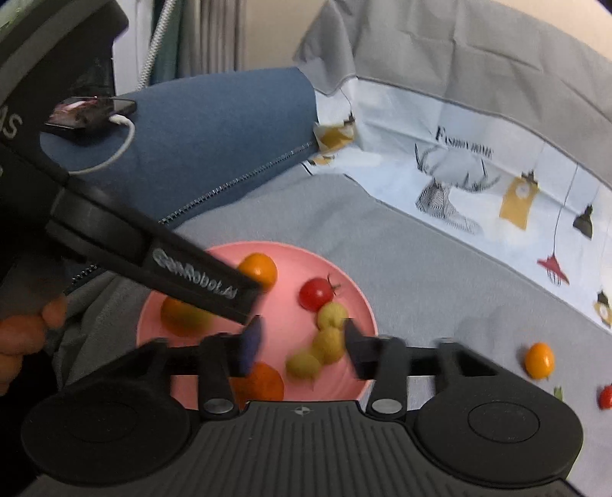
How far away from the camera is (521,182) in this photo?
405 mm

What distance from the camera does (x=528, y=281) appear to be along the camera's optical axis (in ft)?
1.077

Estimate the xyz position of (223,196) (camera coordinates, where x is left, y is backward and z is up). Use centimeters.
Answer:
(10.8, -37.1, 8.1)

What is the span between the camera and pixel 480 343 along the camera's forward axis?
0.253m

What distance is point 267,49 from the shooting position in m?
0.770

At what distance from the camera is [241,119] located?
348 mm

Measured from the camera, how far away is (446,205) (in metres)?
0.437

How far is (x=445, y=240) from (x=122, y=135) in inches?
16.57

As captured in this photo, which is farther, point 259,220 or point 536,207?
point 536,207

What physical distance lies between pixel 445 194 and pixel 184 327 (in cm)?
44.3

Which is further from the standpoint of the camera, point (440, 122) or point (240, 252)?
point (440, 122)

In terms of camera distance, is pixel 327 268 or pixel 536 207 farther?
pixel 536 207

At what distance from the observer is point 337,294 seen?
268 mm

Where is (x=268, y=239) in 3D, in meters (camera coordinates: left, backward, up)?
(0.041, -0.328, 0.019)

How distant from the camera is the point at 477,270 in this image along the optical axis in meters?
0.338

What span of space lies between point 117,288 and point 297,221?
0.227 meters

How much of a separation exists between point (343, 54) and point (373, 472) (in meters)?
0.606

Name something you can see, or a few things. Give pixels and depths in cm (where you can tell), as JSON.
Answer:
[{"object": "small red tomato", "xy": [606, 396]}, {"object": "yellow-green fruit", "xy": [304, 365], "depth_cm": 21.0}, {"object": "pink plate", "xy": [283, 325], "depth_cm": 25.2}, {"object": "phone", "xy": [90, 113], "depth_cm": 19.5}]
